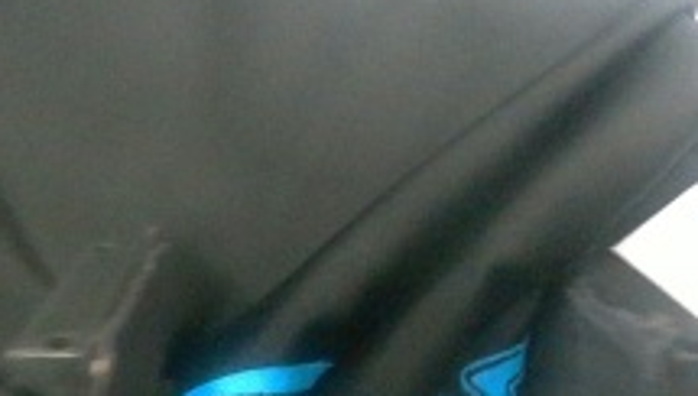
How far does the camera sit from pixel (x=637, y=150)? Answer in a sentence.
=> The range from the camera to pixel (x=637, y=150) is 9.2 centimetres.
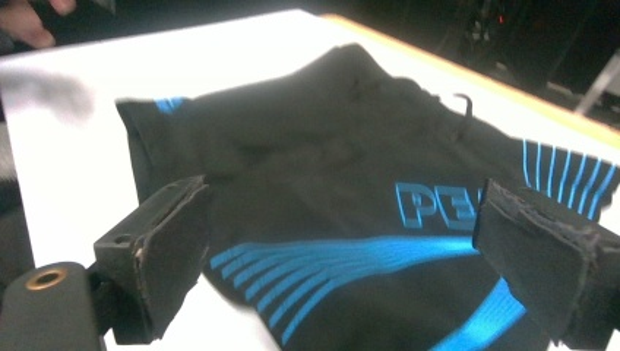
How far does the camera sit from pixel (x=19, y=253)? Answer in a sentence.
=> The range from the camera to pixel (x=19, y=253) is 21.4 centimetres.
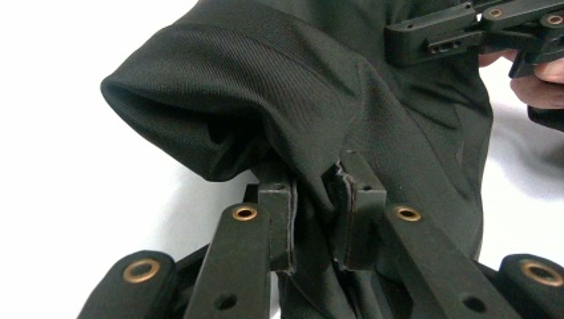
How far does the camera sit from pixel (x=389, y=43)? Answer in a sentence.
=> The range from the camera to pixel (x=389, y=43) is 16.2 centimetres.
